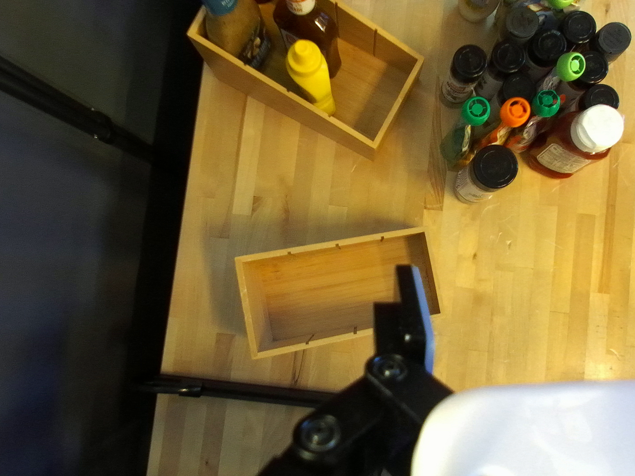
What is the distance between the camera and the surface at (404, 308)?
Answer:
0.120 meters
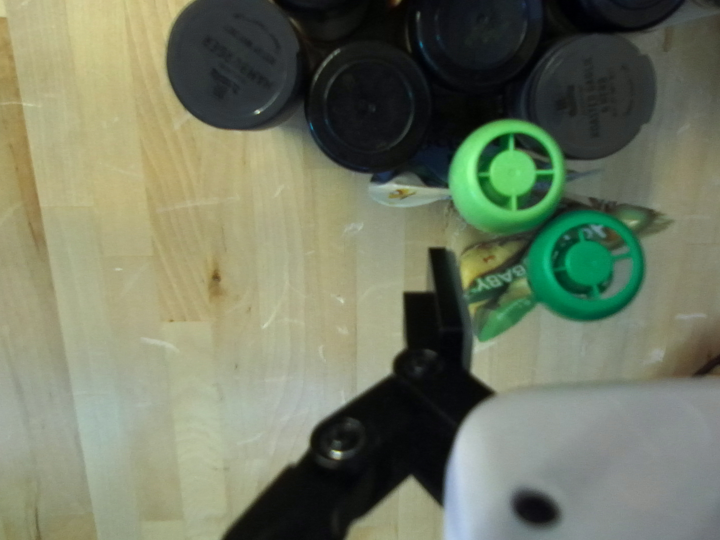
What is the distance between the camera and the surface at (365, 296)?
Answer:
0.311 meters
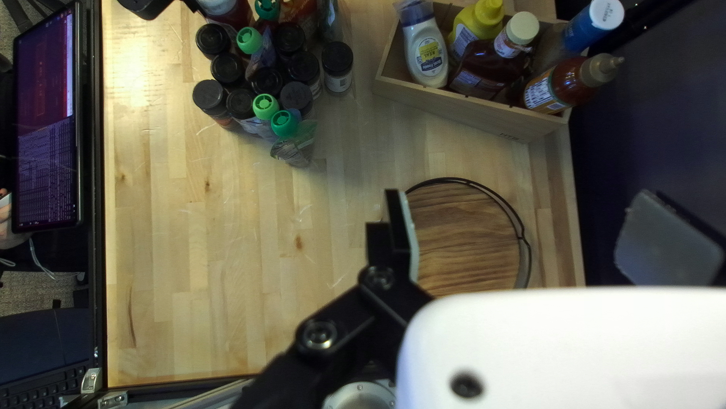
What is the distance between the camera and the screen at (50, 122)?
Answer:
0.657 meters
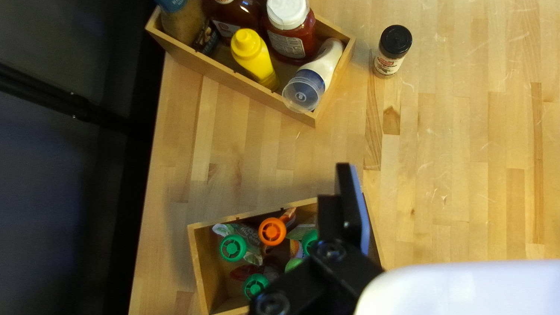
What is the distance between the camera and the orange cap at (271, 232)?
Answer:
0.460 meters
